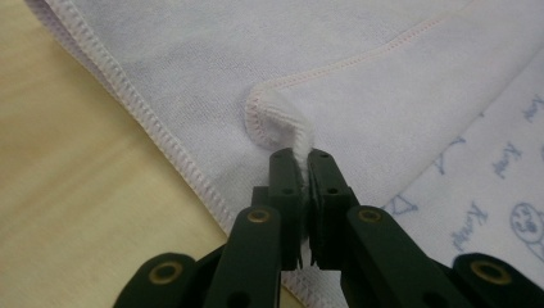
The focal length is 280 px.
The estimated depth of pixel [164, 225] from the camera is 0.101 m.
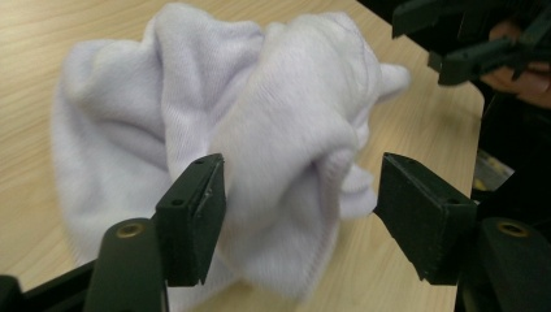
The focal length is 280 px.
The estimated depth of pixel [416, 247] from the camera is 0.073 m.
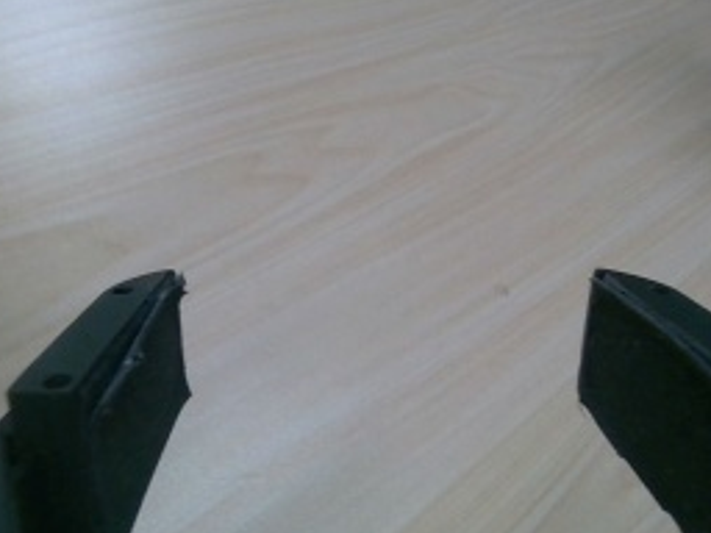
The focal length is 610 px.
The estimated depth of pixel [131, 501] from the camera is 0.075 m.
